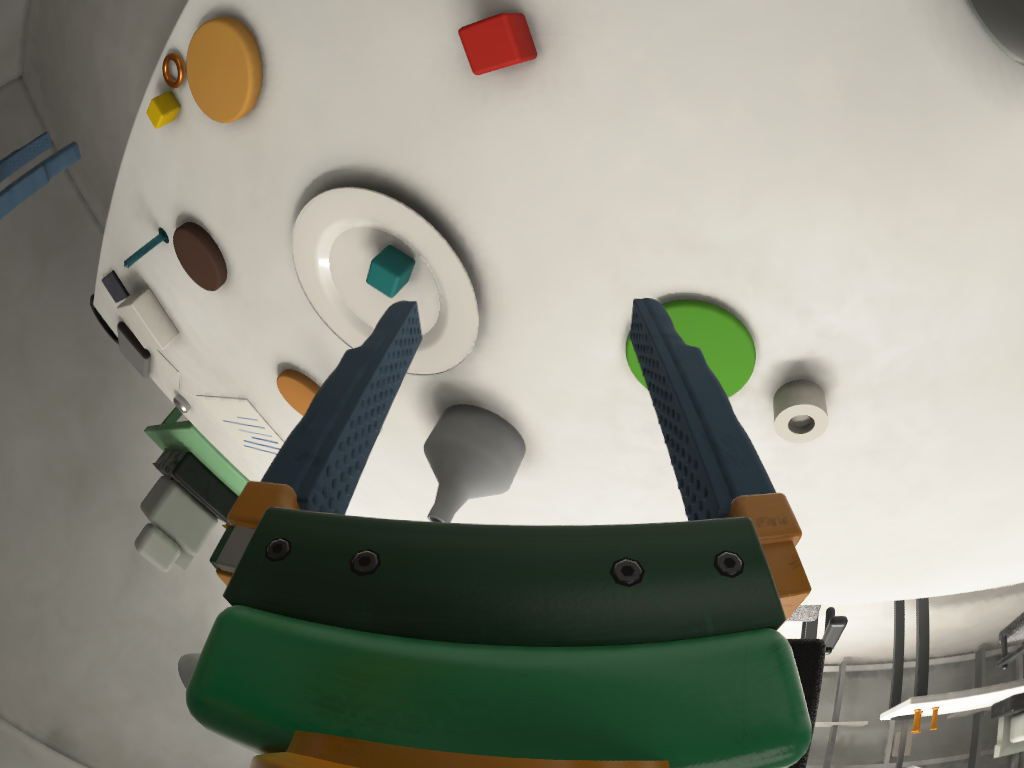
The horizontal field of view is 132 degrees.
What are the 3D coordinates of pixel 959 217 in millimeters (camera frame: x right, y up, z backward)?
(266, 99, -153)

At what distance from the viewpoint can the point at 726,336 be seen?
0.922ft

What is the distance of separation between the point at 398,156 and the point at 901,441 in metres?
0.469

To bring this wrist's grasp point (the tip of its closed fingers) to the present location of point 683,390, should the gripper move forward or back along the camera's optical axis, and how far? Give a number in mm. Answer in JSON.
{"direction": "back", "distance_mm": 58}

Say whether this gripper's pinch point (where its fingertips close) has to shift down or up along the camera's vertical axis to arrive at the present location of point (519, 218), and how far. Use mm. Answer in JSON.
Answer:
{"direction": "up", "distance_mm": 88}

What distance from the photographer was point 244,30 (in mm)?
221

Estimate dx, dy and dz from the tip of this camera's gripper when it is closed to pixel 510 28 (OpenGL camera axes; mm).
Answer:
(-6, 154, -7)

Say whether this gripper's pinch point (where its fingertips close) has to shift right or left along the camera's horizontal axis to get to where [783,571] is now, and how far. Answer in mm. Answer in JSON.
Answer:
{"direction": "right", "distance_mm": 42}

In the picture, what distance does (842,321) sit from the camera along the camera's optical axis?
24.0 centimetres

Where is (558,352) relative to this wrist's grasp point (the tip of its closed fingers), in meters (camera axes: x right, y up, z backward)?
(0.034, 0.001, -0.198)

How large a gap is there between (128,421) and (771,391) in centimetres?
340.9

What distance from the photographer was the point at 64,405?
1.824 meters

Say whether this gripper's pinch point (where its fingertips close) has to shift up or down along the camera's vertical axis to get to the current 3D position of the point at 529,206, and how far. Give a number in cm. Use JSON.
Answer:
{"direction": "up", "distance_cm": 9.3}

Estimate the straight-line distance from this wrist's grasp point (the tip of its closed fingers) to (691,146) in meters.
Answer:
0.151

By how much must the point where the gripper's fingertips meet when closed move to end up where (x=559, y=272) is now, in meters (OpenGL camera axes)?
(0.029, 0.054, -0.142)

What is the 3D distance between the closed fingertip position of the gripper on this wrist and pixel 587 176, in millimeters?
138

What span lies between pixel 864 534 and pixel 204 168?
32.67 inches

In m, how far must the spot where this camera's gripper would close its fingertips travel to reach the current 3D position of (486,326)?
0.211

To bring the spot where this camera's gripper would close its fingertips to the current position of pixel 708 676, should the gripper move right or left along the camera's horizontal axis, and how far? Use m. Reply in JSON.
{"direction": "right", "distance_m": 0.018}

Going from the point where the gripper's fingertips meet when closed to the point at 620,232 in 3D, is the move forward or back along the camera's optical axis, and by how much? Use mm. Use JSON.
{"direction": "forward", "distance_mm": 102}
